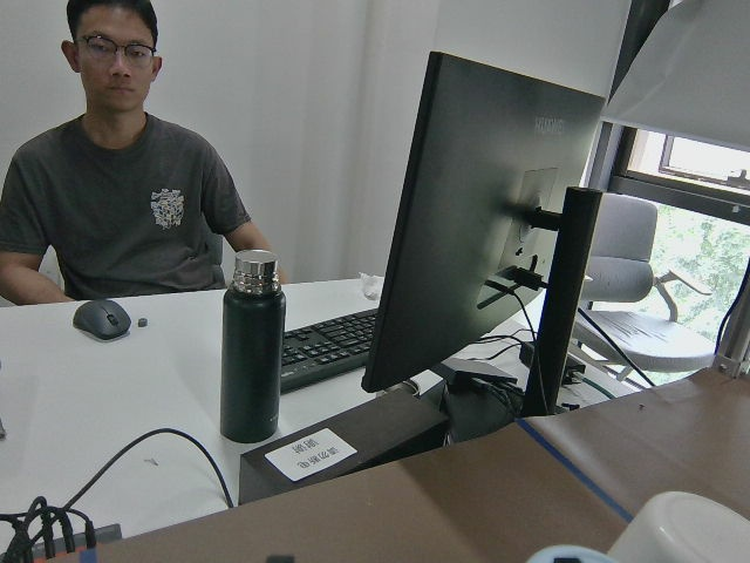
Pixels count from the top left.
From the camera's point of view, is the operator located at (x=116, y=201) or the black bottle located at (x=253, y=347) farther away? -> the operator
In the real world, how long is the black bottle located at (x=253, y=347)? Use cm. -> 23.4 centimetres
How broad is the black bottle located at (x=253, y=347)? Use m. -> 0.067 metres
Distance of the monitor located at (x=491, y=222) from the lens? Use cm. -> 59.1 centimetres
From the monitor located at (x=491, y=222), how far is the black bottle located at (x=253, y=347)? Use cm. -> 29.8 centimetres
